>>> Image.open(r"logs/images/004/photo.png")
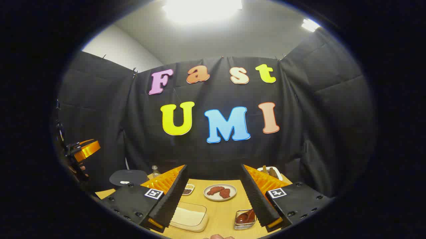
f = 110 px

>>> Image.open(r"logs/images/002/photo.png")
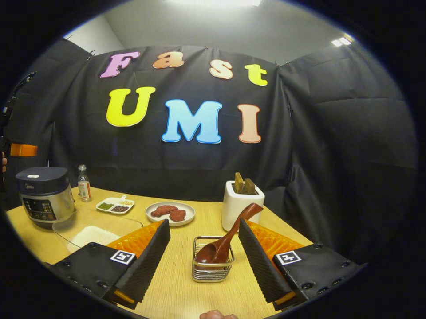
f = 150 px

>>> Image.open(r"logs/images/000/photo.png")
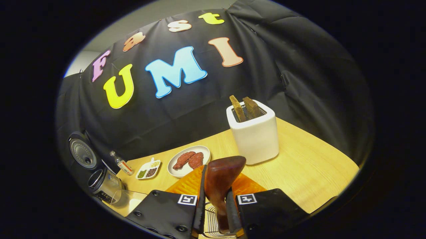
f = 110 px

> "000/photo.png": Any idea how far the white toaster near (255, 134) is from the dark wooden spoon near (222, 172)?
20.2 centimetres
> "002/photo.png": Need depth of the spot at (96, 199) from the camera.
50.4 centimetres
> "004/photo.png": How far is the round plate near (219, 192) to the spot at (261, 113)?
76.6 centimetres
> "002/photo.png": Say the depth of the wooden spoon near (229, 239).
24.1 centimetres
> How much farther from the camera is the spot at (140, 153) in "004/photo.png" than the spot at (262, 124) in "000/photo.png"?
58.4 centimetres
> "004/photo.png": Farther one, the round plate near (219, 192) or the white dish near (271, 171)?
the round plate
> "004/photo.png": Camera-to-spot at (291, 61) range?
71.6 centimetres
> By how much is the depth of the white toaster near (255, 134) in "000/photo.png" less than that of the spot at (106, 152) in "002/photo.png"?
43.0 centimetres
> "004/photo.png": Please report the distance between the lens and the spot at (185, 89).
90.5 centimetres
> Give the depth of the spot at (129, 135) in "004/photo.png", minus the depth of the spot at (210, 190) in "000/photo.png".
76.1 centimetres
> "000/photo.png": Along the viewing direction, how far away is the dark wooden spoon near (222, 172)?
7.0 centimetres
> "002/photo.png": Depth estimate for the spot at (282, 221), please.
51.4 centimetres
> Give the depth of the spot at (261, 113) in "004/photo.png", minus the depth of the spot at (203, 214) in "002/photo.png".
27.4 centimetres
